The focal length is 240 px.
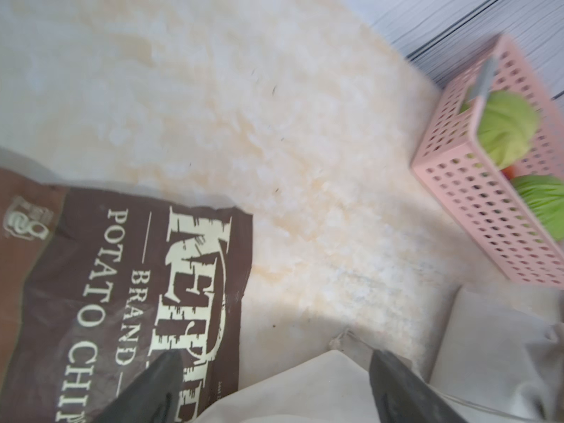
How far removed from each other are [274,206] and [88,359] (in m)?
0.17

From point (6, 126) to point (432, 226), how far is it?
1.426ft

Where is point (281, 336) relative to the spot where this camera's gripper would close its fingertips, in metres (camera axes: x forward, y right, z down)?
(0.120, 0.005, 0.052)

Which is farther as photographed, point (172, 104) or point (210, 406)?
point (172, 104)

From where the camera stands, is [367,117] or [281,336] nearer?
[281,336]

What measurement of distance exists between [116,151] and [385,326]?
310 millimetres

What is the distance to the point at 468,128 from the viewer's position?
27.4 cm

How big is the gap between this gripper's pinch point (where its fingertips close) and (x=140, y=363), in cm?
9.8

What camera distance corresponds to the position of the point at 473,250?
361mm

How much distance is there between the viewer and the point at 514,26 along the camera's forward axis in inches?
13.05

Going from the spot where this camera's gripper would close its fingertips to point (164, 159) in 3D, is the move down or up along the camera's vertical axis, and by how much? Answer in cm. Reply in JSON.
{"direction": "up", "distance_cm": 9.6}

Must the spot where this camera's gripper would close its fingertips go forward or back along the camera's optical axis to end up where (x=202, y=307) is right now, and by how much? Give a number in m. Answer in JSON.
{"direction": "forward", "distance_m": 0.074}

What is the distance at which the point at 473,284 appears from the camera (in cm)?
34.8

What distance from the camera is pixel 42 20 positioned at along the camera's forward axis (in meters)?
0.18

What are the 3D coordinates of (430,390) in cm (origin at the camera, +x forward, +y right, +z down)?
(7.2, 4.5, 5.1)

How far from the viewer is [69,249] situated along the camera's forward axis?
0.14 m

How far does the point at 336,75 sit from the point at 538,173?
0.38 meters

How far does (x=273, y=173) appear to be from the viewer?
24.1cm

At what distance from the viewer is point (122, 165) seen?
0.18 meters

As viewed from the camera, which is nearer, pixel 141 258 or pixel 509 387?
pixel 141 258

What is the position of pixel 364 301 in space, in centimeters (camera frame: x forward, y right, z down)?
(26.1, 9.0, 9.3)

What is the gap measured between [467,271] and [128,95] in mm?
452

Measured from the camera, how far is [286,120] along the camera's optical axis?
0.26m

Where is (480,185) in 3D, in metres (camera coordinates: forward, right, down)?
(0.283, 0.224, -0.027)

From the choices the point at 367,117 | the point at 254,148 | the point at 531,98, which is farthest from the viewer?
the point at 531,98

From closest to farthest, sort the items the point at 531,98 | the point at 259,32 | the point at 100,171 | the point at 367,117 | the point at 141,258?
1. the point at 141,258
2. the point at 100,171
3. the point at 259,32
4. the point at 367,117
5. the point at 531,98

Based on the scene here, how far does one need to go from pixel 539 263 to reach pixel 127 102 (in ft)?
1.62
